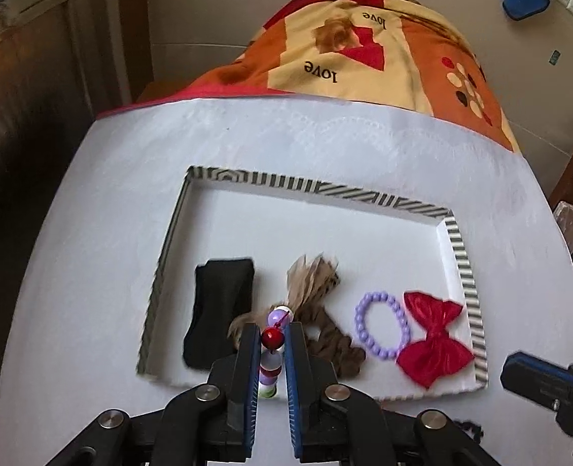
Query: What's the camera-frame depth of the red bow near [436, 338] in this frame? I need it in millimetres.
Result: I'd say 279 millimetres.
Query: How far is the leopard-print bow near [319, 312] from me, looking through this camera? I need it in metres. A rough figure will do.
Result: The camera is 0.27 metres from the leopard-print bow near [319, 312].
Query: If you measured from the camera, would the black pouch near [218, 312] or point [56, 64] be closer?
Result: The black pouch near [218, 312].
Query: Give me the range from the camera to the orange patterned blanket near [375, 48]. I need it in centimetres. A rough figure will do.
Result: Somewhere near 44 centimetres.
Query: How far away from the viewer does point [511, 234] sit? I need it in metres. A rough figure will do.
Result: Looks like 0.42 metres.
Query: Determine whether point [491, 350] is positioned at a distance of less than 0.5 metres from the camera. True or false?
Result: true
